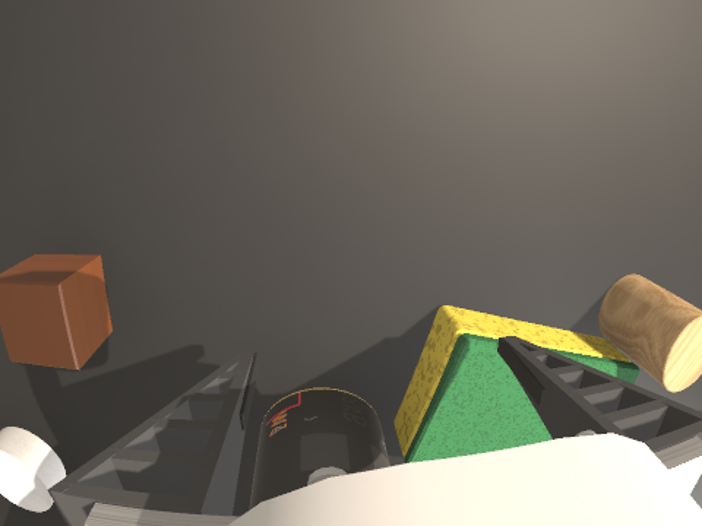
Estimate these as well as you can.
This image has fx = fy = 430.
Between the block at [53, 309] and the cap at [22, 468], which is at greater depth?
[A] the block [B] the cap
B
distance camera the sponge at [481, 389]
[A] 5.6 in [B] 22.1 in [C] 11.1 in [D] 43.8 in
A
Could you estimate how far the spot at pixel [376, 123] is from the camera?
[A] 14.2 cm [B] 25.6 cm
A
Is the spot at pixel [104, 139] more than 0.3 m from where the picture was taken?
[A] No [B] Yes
A
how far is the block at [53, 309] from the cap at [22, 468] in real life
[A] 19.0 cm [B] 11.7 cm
B
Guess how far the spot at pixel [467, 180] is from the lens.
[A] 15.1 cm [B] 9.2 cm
A
